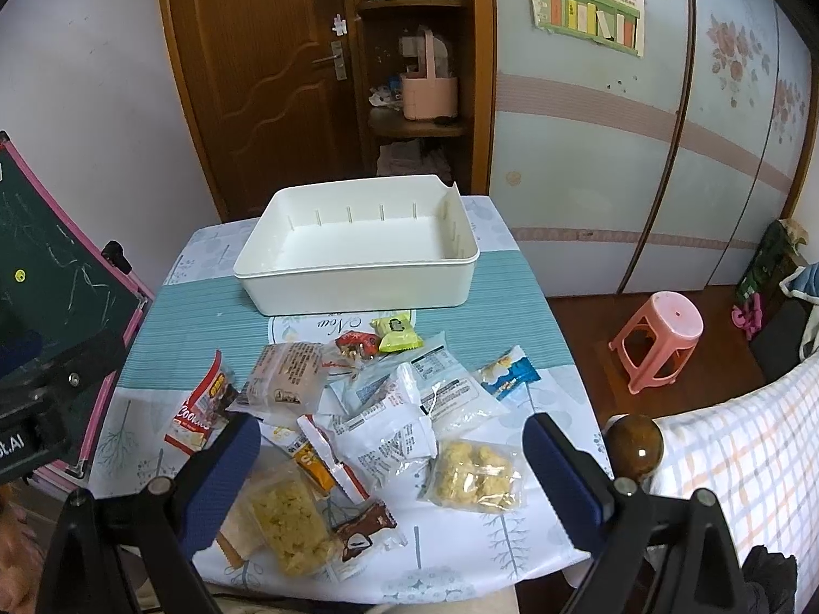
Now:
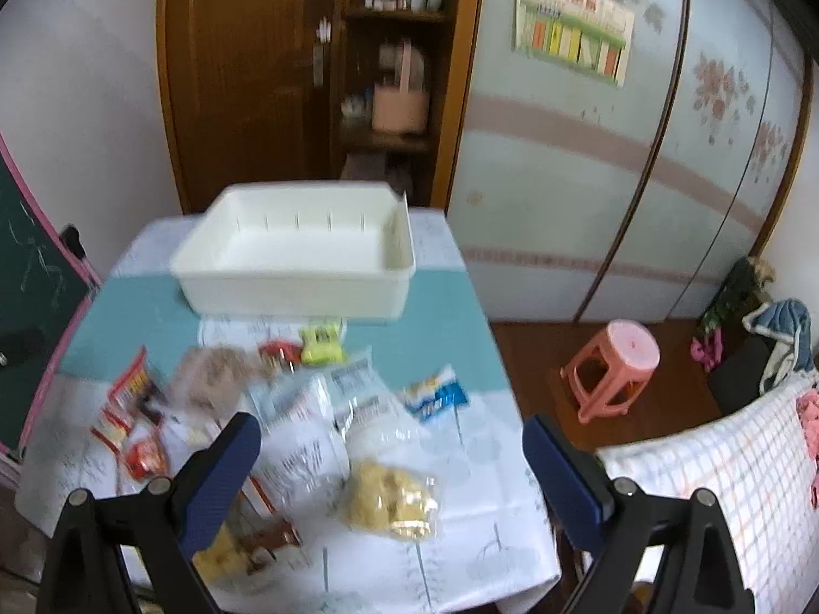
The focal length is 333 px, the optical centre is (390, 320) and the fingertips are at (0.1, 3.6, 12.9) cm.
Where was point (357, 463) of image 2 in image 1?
[444, 443]
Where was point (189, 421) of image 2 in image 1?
[275, 419]
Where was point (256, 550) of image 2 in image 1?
[351, 536]
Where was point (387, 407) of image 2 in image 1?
[467, 388]
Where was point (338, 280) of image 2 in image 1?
[406, 270]
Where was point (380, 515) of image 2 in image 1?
[469, 490]
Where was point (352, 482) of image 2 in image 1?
[440, 461]
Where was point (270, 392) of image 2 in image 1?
[352, 383]
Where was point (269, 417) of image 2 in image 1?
[354, 407]
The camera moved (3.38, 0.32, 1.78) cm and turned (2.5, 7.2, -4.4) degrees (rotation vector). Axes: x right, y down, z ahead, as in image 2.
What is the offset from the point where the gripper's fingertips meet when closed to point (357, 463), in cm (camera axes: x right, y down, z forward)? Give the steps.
Match in image 1: (444, 443)
Lens distortion: too large to triangulate
Depth ~ 27.8 cm
Right of the camera ~ -3.0 cm
Down from the camera ~ 12.8 cm
Offset = (right, down, depth) - fingertips = (-3.0, 12.8, 27.8) - (0.1, 3.6, 12.9) = (-3.1, 9.2, 14.9) cm
Is that point where the fingertips would close? no
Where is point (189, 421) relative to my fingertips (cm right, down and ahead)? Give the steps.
Match in image 1: (275, 419)
Lens distortion: too large to triangulate
Depth ~ 27.7 cm
Right of the camera ~ -20.1 cm
Down from the camera ~ 10.1 cm
Offset = (right, down, depth) - fingertips = (-20.1, 10.1, 27.7) - (0.1, 3.6, 12.9) = (-20.2, 6.5, 14.8) cm
Is that point where the fingertips would close? no
